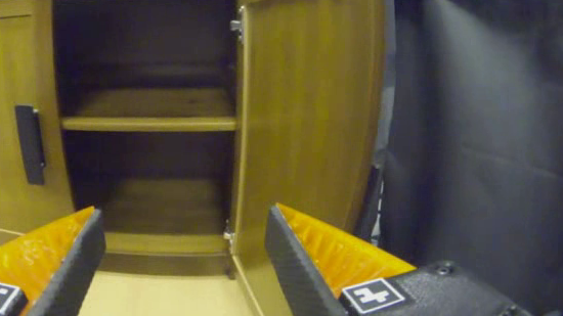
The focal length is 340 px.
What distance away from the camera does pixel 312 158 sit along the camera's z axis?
0.259 m

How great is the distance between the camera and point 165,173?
2.528 feet

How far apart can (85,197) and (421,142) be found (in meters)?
0.951

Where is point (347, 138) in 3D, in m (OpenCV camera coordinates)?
(0.043, -0.012, 0.208)

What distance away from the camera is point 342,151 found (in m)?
0.216

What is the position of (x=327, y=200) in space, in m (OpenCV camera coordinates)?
(0.035, 0.037, 0.242)

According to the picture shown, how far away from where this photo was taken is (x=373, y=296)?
8.9 cm

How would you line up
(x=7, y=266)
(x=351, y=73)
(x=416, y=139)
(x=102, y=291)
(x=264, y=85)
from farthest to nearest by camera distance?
(x=416, y=139) > (x=102, y=291) > (x=264, y=85) > (x=351, y=73) > (x=7, y=266)

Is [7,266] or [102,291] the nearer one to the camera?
[7,266]

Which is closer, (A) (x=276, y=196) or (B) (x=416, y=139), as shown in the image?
(A) (x=276, y=196)

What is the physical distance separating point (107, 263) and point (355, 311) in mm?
625

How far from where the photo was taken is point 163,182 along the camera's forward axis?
2.373 feet

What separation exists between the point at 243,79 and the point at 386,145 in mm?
894

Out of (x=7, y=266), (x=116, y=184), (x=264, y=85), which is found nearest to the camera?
(x=7, y=266)

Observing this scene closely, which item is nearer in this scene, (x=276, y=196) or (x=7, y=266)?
(x=7, y=266)

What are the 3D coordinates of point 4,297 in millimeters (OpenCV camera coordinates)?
(-70, 53, 61)

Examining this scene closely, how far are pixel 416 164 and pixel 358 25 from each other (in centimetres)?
94.6

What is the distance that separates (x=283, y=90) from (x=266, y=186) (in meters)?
0.134

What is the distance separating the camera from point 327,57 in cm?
21.6

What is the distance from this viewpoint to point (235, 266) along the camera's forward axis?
20.60 inches

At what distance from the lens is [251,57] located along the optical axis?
0.376 metres

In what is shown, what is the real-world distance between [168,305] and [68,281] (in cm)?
50.1

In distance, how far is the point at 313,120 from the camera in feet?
0.821
